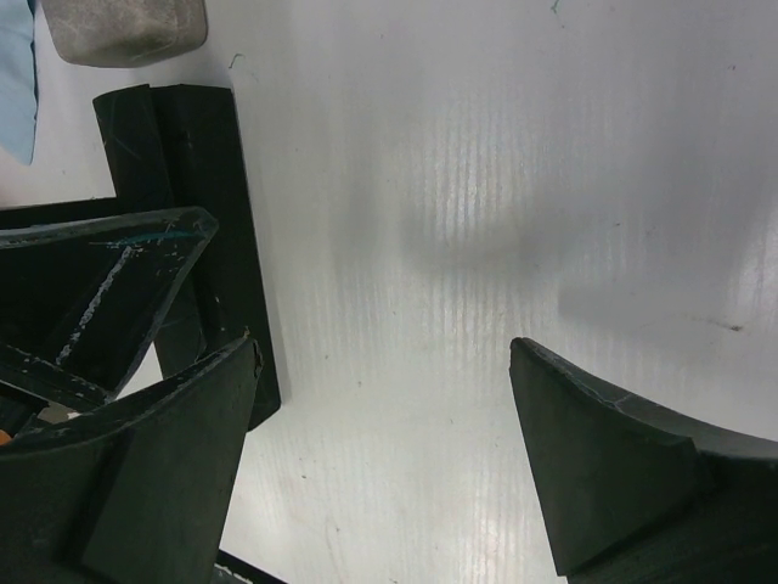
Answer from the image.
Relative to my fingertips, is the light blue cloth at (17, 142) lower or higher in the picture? higher
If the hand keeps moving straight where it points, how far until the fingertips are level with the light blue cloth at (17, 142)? 19.0 centimetres
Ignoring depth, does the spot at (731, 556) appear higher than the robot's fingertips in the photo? no
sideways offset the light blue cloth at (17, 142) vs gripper 24.1 centimetres left
